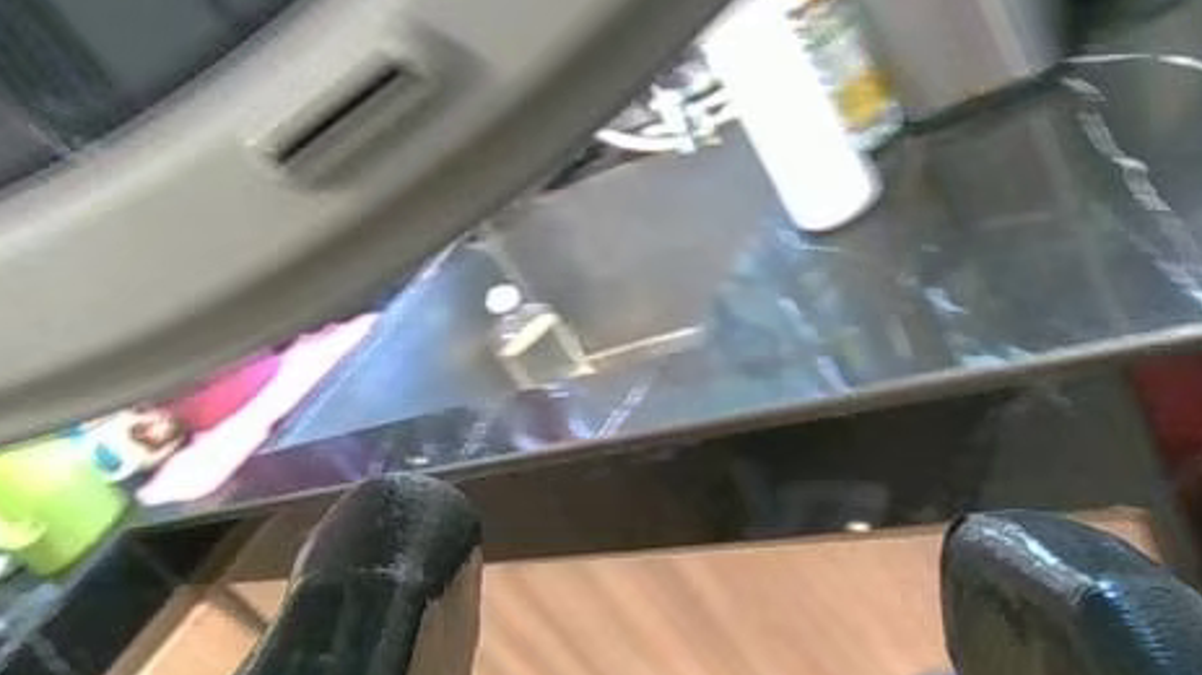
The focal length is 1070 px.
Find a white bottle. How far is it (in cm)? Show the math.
Pixel: (826, 185)
Edges: (745, 134), (824, 89)
Size in pixels = √((824 - 745)² + (134 - 89)²) = 91 px
Physical size ≈ 5.5 cm
Distance from the camera = focal length · physical size / size in pixels = 1070 · 5.5 / 91 = 64.7 cm
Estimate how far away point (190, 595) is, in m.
1.185
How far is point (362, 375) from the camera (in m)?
1.046
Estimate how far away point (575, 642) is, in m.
0.796
